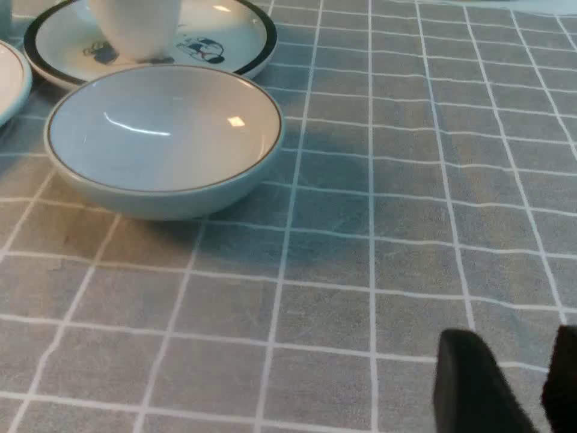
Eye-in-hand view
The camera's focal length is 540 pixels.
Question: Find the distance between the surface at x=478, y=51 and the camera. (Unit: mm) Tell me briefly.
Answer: Close to 480 millimetres.

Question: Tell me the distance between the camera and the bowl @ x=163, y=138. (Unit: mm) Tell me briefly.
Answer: Somewhere near 357 millimetres.

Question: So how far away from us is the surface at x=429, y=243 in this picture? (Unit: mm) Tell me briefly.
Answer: Close to 307 millimetres.

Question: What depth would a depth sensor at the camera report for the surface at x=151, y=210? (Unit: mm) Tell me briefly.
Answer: Roughly 272 millimetres.

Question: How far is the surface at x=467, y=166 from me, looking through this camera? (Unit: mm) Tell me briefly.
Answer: About 360 millimetres.

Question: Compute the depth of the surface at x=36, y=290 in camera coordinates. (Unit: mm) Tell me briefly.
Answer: The camera is 277 millimetres from the surface at x=36, y=290.

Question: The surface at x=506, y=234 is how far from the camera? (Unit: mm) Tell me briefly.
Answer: 314 millimetres, roughly.

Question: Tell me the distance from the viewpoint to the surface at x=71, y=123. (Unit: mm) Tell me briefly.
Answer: That's 317 millimetres.

